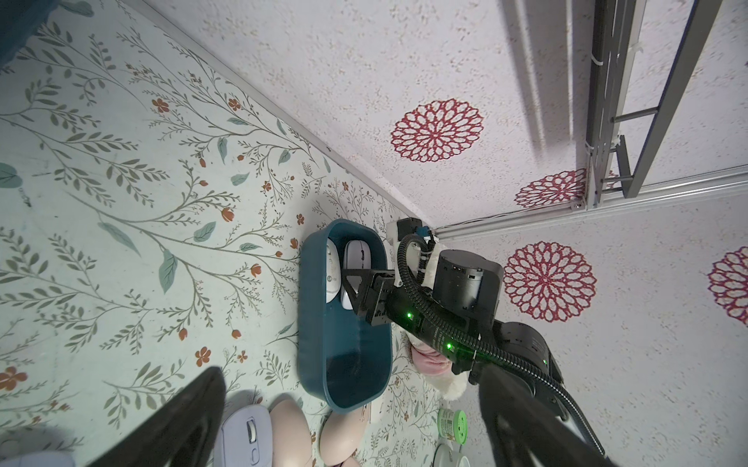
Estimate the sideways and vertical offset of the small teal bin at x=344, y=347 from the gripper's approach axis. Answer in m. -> 0.019 m left; 0.264 m down.
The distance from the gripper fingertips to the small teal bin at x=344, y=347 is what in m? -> 0.357 m.
